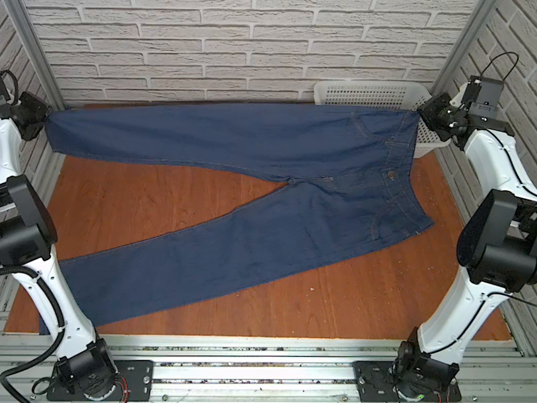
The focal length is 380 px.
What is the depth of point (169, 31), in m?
1.061
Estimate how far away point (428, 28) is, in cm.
106.2
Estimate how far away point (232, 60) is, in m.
1.144
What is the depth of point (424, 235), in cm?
96.7
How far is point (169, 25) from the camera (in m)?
1.055
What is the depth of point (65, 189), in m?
1.046
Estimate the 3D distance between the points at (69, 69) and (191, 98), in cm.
38.1
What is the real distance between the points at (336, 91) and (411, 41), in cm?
25.2
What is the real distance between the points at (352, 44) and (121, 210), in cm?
80.3
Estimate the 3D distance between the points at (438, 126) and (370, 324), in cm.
46.7
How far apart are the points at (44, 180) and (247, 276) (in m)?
0.656
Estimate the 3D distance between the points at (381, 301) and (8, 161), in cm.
82.1
